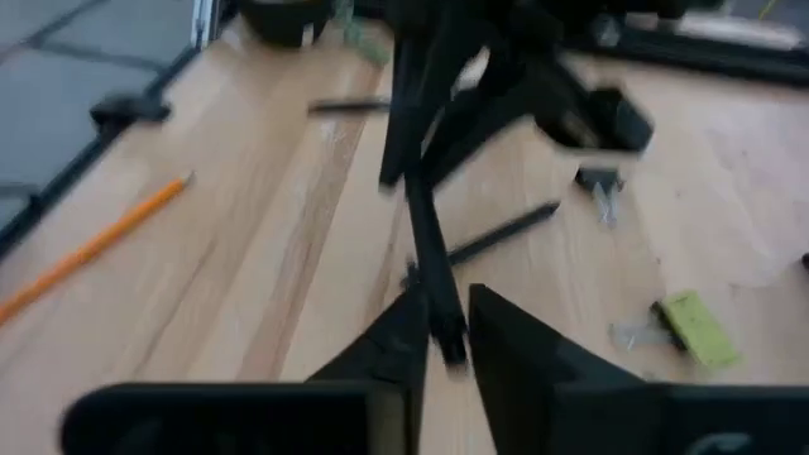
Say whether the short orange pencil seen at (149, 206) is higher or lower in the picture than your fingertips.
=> higher
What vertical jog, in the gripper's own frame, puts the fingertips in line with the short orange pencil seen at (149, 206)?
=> down: 2.7 centimeters
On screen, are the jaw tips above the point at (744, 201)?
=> no
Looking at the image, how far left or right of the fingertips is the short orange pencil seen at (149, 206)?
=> left: 18.7 centimeters
